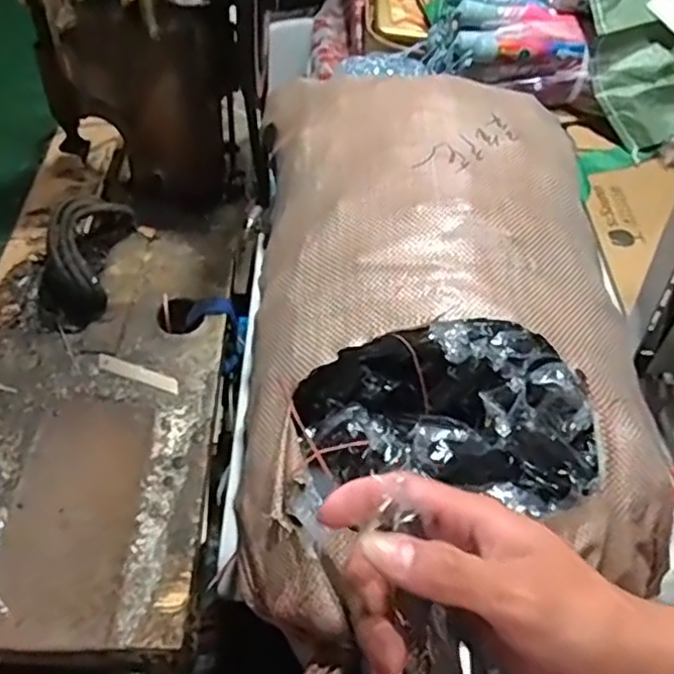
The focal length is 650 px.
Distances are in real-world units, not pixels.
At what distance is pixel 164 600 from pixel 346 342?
0.285m

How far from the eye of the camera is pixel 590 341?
2.032 ft

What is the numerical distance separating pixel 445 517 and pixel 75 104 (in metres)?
0.691

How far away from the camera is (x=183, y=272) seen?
81.1 cm

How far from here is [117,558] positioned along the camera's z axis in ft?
1.985

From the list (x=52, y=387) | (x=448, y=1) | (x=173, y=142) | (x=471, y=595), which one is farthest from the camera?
(x=448, y=1)

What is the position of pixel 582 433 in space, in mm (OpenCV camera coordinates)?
(218, 86, 579)

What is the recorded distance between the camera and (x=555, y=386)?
557 mm

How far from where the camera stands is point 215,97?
76.5cm

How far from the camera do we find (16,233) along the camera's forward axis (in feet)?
2.696

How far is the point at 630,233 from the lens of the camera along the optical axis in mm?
965

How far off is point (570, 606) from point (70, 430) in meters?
0.557

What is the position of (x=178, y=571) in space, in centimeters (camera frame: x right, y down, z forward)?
(-14.7, 21.7, 60.3)

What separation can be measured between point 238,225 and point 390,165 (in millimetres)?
268

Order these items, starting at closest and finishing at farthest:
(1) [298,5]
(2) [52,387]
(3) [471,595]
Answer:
(3) [471,595]
(2) [52,387]
(1) [298,5]

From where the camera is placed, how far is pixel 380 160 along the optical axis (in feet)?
2.295

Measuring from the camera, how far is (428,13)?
1.111 m

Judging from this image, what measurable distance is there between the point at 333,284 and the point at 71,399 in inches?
12.20

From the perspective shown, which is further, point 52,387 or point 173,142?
point 173,142

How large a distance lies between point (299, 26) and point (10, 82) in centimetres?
72.7

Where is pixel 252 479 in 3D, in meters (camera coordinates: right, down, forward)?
(-0.078, 0.132, 0.605)

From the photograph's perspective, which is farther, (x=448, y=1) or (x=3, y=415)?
(x=448, y=1)

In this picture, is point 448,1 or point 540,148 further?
point 448,1
